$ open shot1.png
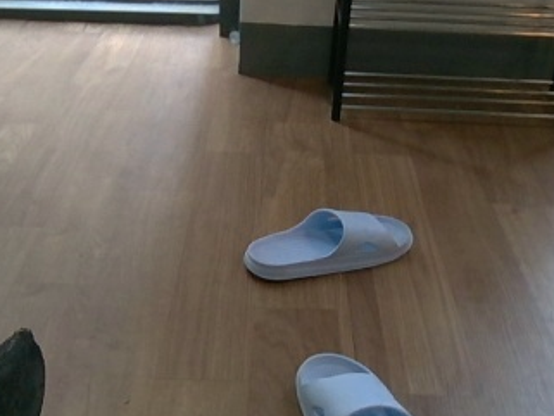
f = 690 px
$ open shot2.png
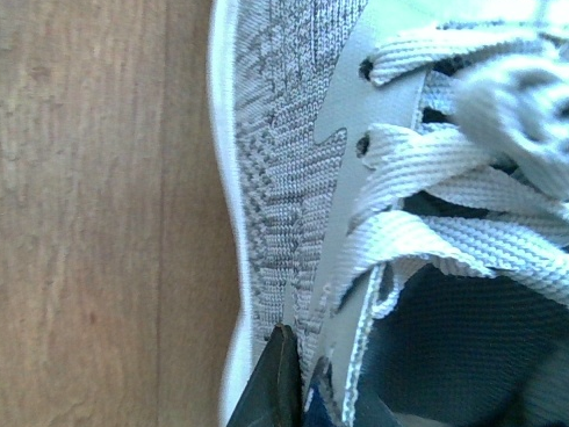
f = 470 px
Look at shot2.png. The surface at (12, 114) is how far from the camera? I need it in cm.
16.2 cm.
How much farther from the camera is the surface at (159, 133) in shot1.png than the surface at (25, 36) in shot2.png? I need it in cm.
111.8 cm.
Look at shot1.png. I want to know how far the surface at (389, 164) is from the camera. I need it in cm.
118.7 cm.
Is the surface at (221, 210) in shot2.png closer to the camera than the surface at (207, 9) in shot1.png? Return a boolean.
True
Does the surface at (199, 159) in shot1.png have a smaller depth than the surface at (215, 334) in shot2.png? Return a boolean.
False
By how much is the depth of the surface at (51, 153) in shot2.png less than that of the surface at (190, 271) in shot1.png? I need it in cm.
75.1 cm.
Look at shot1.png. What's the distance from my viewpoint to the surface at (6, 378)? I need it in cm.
8.7 cm.
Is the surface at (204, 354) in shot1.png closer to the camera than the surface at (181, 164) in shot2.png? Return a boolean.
False
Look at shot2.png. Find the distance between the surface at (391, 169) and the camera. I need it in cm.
7.3 cm.
